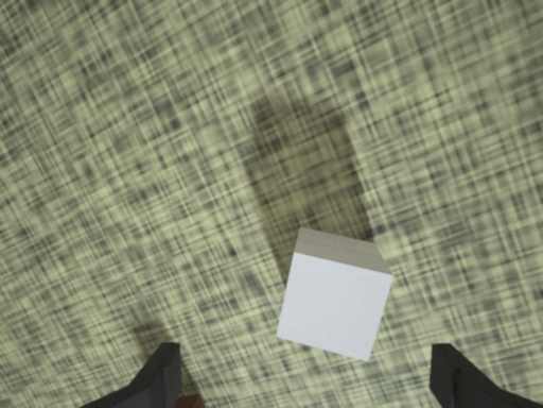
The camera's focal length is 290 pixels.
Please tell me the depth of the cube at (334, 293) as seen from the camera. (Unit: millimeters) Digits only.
163

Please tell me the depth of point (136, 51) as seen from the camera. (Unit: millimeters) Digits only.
212

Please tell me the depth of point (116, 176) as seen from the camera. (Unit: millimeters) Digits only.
233

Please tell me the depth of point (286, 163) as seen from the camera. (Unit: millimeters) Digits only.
209

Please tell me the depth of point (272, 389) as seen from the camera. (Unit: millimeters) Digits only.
246

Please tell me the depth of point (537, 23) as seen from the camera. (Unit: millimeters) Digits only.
171

